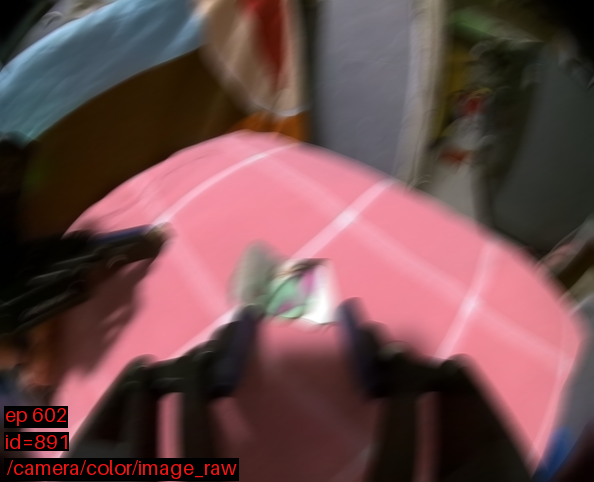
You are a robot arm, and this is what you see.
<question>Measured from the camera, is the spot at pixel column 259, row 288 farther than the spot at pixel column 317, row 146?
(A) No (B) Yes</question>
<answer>(A) No</answer>
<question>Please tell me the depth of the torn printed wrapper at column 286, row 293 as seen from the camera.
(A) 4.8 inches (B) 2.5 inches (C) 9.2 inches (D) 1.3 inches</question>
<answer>(A) 4.8 inches</answer>
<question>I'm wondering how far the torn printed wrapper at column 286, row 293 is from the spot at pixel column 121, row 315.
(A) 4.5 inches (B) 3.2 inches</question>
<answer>(A) 4.5 inches</answer>
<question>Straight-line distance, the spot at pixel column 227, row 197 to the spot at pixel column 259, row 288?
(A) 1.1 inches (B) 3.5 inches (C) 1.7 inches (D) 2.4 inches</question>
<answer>(B) 3.5 inches</answer>
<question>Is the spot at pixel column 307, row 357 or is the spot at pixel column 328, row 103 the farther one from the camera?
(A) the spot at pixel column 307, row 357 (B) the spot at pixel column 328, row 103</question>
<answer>(B) the spot at pixel column 328, row 103</answer>
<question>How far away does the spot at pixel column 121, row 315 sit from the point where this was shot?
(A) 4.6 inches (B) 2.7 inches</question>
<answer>(A) 4.6 inches</answer>
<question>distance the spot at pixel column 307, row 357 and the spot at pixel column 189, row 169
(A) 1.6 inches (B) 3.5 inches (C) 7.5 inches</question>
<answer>(C) 7.5 inches</answer>
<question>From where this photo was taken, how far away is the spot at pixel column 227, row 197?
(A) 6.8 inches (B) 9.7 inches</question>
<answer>(A) 6.8 inches</answer>
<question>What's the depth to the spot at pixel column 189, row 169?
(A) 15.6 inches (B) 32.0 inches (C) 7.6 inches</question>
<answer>(C) 7.6 inches</answer>
